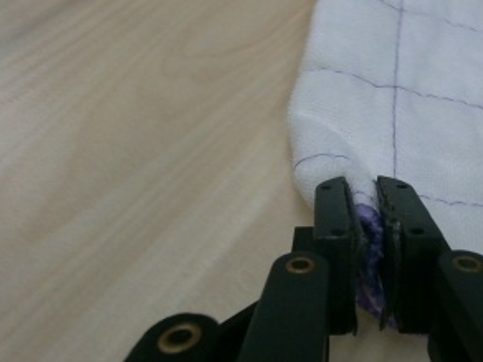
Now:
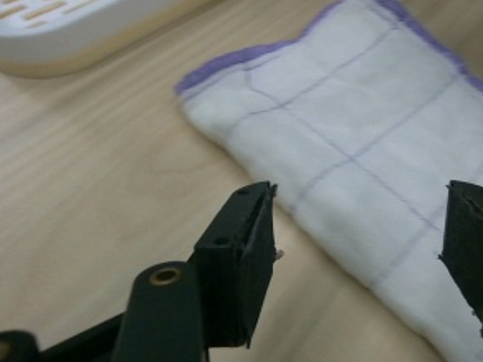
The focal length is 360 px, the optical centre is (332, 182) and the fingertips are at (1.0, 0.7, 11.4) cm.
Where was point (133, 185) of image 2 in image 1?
[166, 70]
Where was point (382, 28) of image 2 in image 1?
out of view
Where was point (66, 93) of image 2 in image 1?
out of view
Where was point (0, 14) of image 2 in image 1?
out of view
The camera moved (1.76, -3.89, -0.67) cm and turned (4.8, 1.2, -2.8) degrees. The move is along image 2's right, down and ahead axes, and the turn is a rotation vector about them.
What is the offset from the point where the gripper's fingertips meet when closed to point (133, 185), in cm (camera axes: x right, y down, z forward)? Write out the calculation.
Same point in image 1: (166, 70)
Lens distortion: small
Corrected for the turn = (166, 70) rotated by (-4.8, -1.2, 2.8) degrees = (166, 93)
Disparity in y = 93 - 185 = -92 px
Pixels from centre = 93 - 182 = -89 px
Depth = (focal length · move down - pixels from centre · move ahead) / disparity = (360 · (-3.89) - (-89) · (-0.67)) / (-92) = (-1400.4 - 59.63) / (-92) = -1460.03 / (-92) = 15.9 cm
Right of the camera = (x - centre x) · depth / focal length = (133 - 332) · 15.9 / 360 = -8.8 cm
Down from the camera = (y - centre y) · depth / focal length = (185 - 182) · 15.9 / 360 = 0.1 cm
Offset = (right, down, depth) - fingertips = (-8.8, 0.1, 15.9) - (1.0, 0.7, 11.4) = (-9.8, -0.6, 4.5) cm
Between the fingers? no
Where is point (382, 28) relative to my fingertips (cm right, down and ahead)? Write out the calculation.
Same point in image 1: out of view, so can't triangulate
Depth ≈ 22.2 cm
Right of the camera = (x - centre x) · depth / focal length = (382 - 332) · 22.2 / 360 = 3.1 cm
Down from the camera = (y - centre y) · depth / focal length = (28 - 182) · 22.2 / 360 = -9.5 cm
Offset = (right, down, depth) - fingertips = (3.1, -9.5, 22.2) - (1.0, 0.7, 11.4) = (2.1, -10.2, 10.8) cm
Between the fingers? no
